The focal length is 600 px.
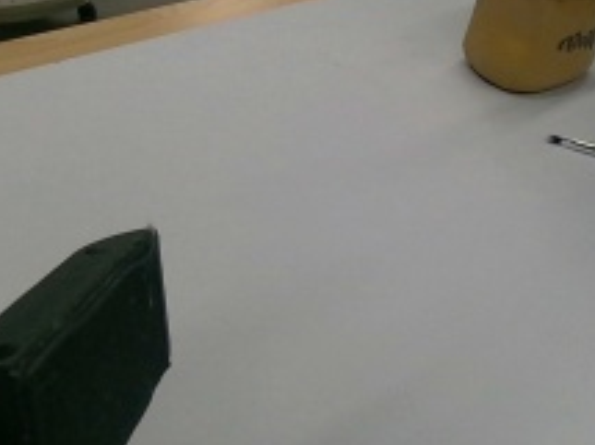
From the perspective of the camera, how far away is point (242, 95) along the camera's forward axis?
36.9cm

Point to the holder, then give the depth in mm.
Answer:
(541, 6), 323 mm

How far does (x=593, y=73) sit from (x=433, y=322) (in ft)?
0.796

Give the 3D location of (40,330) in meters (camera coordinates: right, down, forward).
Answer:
(-0.028, 0.012, 0.069)

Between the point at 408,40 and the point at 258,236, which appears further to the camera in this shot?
the point at 408,40

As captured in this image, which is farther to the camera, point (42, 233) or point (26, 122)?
point (26, 122)

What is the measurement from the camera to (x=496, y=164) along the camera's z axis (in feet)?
1.016

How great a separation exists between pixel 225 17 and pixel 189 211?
25.4 centimetres

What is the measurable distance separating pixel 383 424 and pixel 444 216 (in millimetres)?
113

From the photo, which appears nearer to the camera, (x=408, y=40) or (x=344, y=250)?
(x=344, y=250)

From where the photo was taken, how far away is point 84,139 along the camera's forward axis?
1.109 ft

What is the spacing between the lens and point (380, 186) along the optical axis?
0.982 ft

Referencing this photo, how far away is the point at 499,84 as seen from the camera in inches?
14.20

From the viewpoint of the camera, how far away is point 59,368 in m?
0.068

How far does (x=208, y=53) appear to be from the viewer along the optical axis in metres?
0.410

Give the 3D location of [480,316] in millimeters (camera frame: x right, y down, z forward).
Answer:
(74, 38, 237)

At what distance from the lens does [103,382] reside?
7.8 cm

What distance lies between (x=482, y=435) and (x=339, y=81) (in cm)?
24.2
